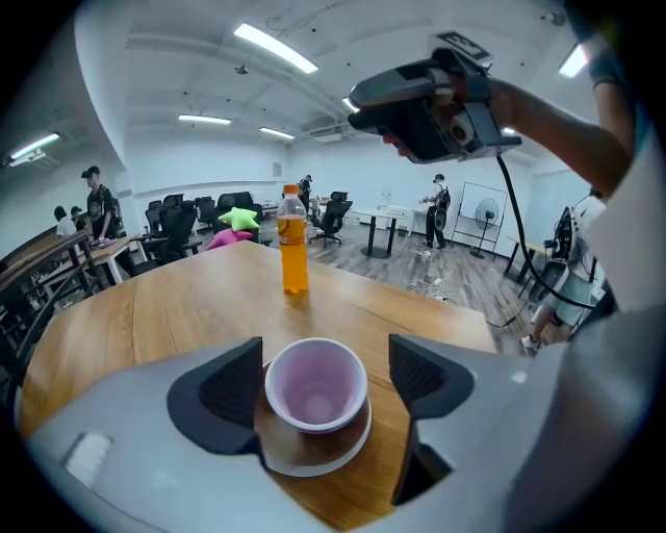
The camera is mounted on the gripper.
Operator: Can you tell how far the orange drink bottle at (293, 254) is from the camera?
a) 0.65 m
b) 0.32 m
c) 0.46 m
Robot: b) 0.32 m
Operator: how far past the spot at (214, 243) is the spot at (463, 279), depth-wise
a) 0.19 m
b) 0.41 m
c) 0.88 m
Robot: c) 0.88 m
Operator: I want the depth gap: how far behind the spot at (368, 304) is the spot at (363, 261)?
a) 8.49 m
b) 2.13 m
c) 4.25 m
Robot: b) 2.13 m
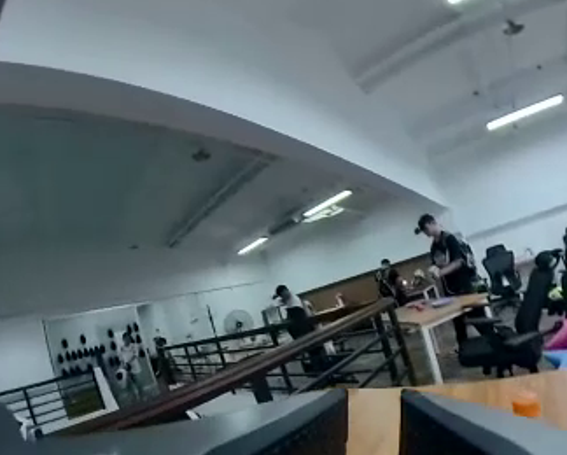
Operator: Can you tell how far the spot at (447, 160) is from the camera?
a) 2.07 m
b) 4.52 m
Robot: b) 4.52 m
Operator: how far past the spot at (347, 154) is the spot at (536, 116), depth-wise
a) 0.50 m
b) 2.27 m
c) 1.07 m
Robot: c) 1.07 m
